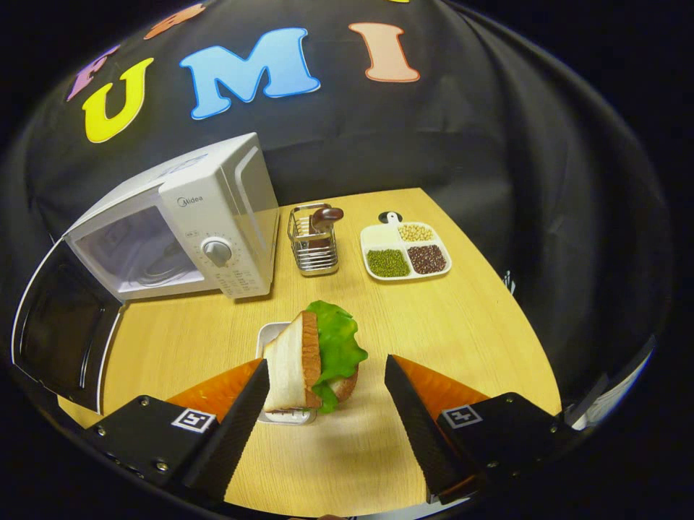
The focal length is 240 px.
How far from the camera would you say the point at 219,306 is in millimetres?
365

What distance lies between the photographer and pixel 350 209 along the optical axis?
1.880 feet

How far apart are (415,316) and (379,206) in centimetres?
35.1

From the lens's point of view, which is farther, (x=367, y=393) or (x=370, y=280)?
(x=370, y=280)

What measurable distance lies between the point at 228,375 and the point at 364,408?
7.97 inches

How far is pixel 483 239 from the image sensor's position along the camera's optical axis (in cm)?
70.0

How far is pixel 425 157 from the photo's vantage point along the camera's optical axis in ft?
1.979

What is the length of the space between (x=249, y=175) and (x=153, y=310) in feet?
1.250

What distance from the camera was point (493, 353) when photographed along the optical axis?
26.1cm

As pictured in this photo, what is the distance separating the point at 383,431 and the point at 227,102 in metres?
0.786

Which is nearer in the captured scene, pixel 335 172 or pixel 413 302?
pixel 413 302

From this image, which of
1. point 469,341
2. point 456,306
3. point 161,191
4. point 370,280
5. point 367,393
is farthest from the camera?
point 370,280

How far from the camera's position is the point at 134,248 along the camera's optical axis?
1.248 feet

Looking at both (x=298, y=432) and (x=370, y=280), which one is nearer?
(x=298, y=432)

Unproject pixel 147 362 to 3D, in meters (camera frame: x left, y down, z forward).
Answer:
(0.356, 0.214, 0.263)

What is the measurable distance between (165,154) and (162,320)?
49.7cm

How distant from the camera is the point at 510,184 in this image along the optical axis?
56.8 centimetres

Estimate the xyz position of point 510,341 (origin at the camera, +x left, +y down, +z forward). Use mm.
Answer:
(-254, 137, 268)

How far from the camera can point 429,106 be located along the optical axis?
1.636 ft

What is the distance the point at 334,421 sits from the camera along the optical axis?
0.711 feet

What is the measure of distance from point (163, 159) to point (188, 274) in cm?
41.1

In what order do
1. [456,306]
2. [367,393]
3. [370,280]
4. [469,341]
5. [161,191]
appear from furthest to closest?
[370,280], [456,306], [469,341], [367,393], [161,191]

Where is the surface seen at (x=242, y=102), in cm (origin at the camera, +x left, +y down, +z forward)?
(24.6, -45.5, 40.8)
